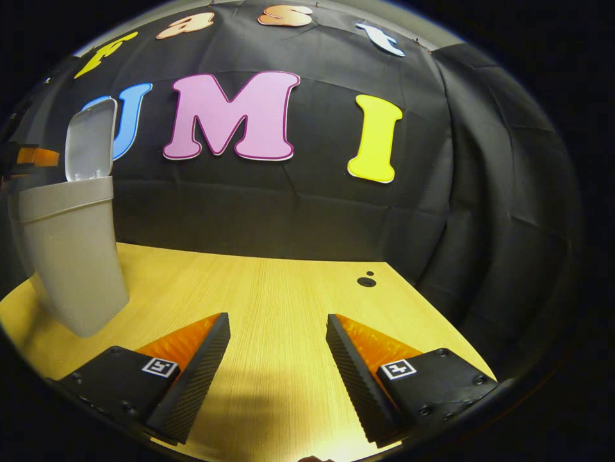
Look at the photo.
how about the point at (186, 167), is it farther than 80 cm from the camera
A) Yes
B) No
B
Order the desktop at pixel (276, 301) and the point at (343, 132) by distance to the camera: which is closest?
A) the point at (343, 132)
B) the desktop at pixel (276, 301)
B
Please tell me whether the point at (187, 104) or the point at (193, 313) is farther from the camera.
A) the point at (193, 313)
B) the point at (187, 104)
B
For this image, is the point at (413, 123) less than 100 cm away from the camera?
A) Yes
B) No
A
If I'm looking through this camera, how far away is the point at (124, 302)?
A) 28.4 cm
B) 54.9 cm
C) 106.3 cm
D) 205.8 cm
A
please estimate depth for the point at (305, 312)
A) 93.9 cm
B) 43.9 cm
B
